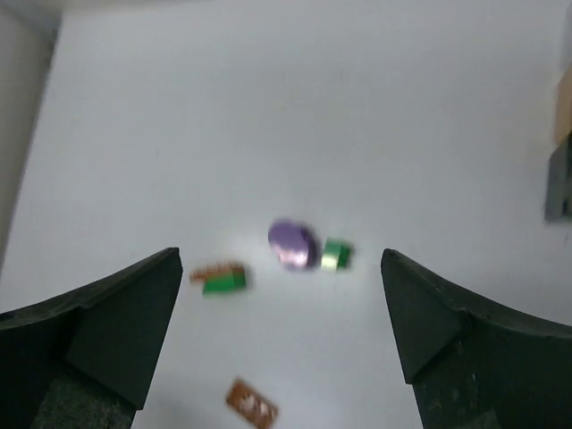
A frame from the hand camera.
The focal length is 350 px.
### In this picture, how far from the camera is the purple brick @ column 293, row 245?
Roughly 40.5 cm.

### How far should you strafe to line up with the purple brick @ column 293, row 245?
Right by 0.4 cm.

